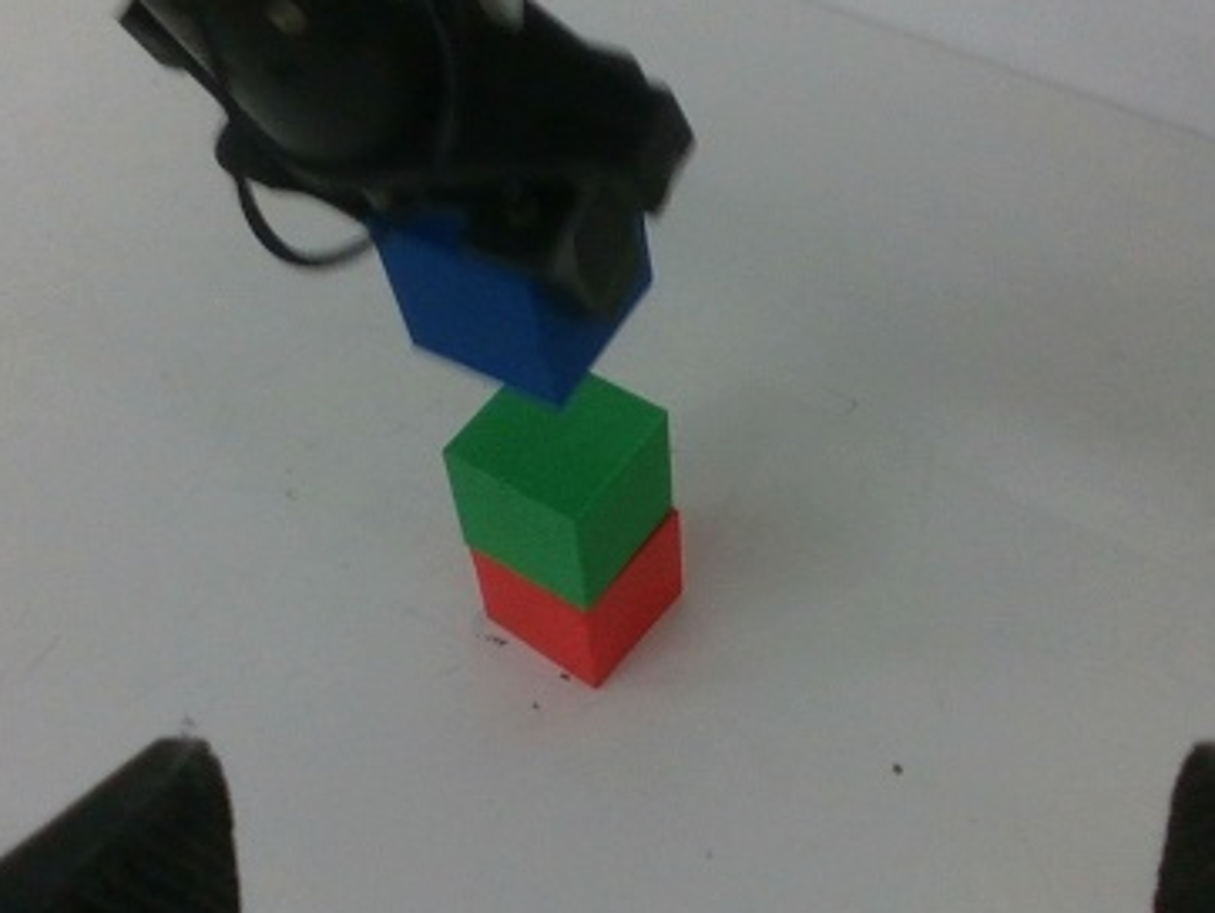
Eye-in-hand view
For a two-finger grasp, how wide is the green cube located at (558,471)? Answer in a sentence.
The width of the green cube located at (558,471) is 7.0 centimetres.

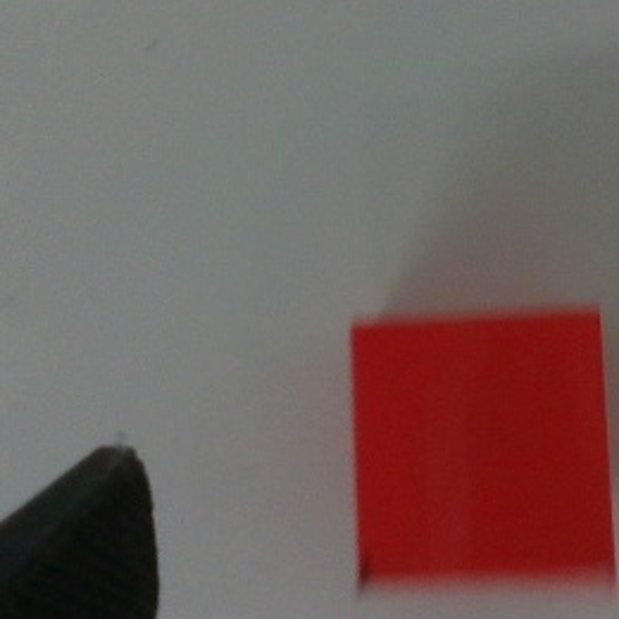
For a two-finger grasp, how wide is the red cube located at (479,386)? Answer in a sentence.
The width of the red cube located at (479,386) is 4.9 centimetres.

